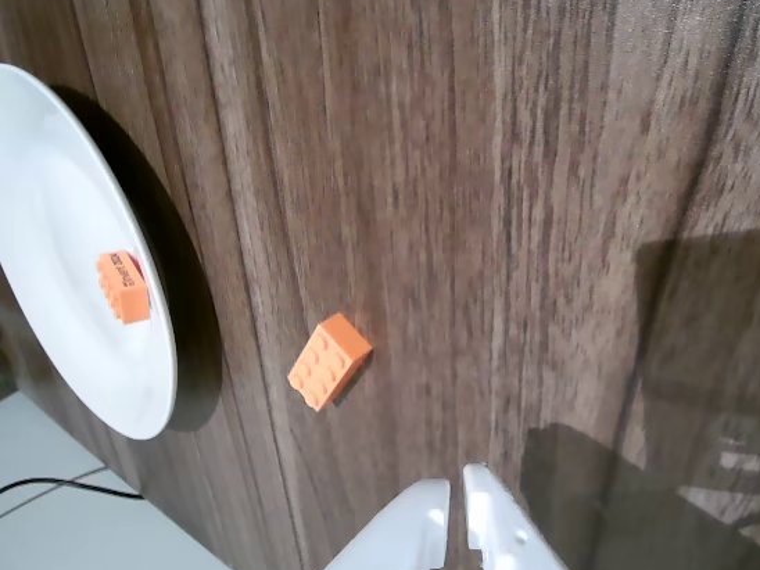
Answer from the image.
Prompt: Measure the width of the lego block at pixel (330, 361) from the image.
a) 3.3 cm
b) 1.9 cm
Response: b

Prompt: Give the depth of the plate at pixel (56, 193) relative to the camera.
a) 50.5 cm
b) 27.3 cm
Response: b

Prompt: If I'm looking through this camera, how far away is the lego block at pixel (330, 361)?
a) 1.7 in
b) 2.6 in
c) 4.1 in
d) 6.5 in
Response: d

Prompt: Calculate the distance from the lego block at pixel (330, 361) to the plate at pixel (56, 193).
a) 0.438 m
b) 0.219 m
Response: b

